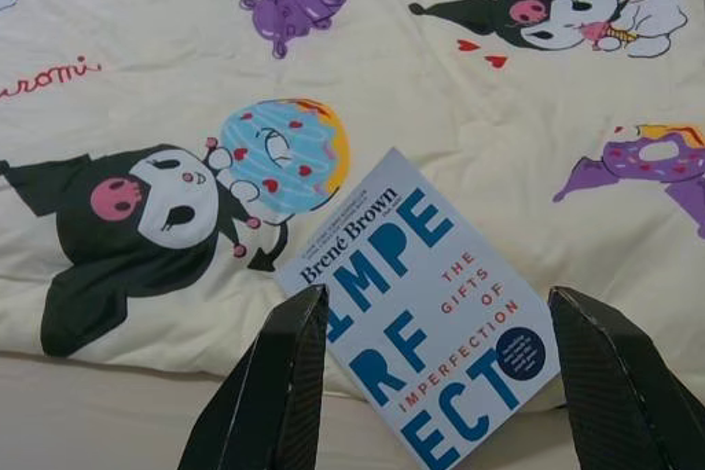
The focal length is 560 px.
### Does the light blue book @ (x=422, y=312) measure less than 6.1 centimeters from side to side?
nope

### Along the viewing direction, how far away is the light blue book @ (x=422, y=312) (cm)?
Approximately 39.7 centimeters.

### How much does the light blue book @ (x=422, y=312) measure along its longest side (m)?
I'd say 0.191 meters.

